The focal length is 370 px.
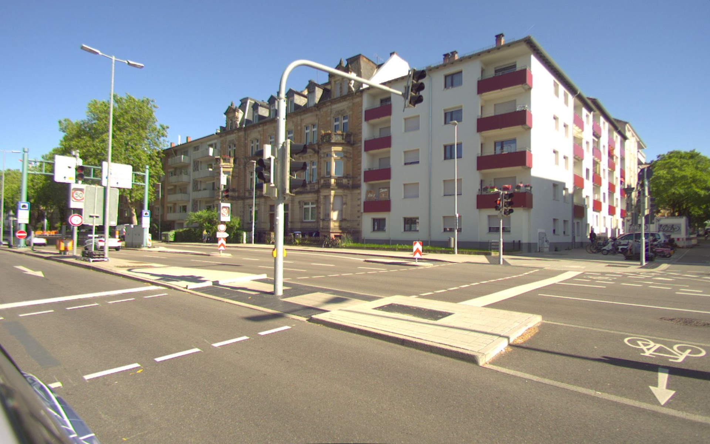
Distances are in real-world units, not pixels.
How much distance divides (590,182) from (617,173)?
15.9 metres

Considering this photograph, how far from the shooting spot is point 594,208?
39.7m

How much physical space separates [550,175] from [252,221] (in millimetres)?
33948

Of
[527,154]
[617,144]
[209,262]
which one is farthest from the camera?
[617,144]

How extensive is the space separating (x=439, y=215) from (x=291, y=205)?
17.5 metres

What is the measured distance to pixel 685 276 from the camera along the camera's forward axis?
12953 mm

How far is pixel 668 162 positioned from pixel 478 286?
60.5 m

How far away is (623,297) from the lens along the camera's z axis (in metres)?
8.29

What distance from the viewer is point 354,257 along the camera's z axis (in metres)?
24.8

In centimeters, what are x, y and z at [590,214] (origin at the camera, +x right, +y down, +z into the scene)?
(2492, -63, 3811)

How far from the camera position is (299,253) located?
28.6 m

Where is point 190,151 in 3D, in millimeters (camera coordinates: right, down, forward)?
(-23779, -10158, 55318)

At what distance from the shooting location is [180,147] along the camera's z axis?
56.0m

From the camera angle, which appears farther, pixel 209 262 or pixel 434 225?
pixel 434 225

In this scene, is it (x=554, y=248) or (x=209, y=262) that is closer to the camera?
(x=209, y=262)

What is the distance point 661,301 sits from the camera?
25.7 ft

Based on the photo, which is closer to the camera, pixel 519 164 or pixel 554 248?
pixel 519 164

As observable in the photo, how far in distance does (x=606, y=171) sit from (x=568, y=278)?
1586 inches

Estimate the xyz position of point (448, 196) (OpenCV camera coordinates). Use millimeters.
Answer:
(7639, -1792, 28410)

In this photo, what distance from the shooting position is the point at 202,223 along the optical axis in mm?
45983

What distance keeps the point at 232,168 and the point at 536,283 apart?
137 ft

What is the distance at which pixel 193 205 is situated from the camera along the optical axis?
54602mm

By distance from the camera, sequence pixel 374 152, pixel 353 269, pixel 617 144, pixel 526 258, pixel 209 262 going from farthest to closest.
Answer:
pixel 617 144 > pixel 374 152 > pixel 526 258 > pixel 209 262 > pixel 353 269
